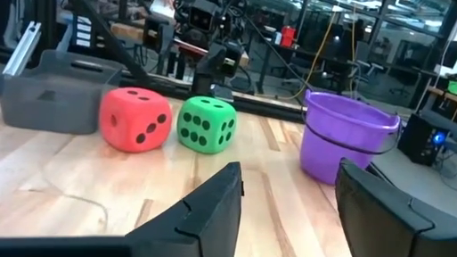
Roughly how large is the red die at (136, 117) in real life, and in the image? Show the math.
Actual size ~ 10.7 cm
Edges: (136, 87), (136, 152)
Size in the image = 152 - 87 = 65 px
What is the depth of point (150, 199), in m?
0.362
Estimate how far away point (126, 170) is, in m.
0.401
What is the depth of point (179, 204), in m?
0.072
